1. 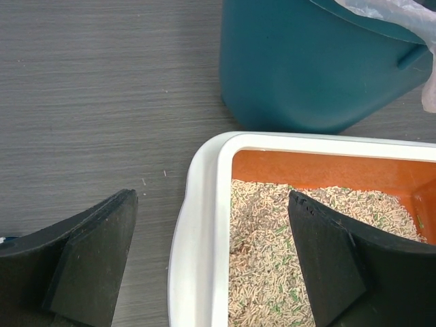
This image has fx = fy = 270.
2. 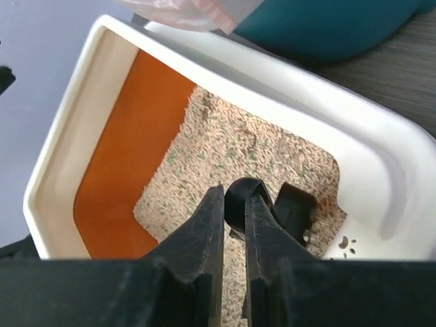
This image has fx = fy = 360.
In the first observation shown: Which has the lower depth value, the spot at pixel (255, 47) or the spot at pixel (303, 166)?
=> Pretty sure it's the spot at pixel (255, 47).
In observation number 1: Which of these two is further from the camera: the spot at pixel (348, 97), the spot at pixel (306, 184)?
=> The farther one is the spot at pixel (306, 184).
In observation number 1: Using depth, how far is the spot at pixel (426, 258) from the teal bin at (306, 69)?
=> Straight line: 0.190 metres.
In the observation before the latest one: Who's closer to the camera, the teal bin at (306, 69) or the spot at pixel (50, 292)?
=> The spot at pixel (50, 292) is closest.
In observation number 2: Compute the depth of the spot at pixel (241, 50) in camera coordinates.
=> 0.287 metres from the camera.
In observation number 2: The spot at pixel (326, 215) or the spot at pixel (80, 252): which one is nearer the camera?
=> the spot at pixel (326, 215)
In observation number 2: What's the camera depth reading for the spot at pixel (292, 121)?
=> It's about 0.211 metres away.
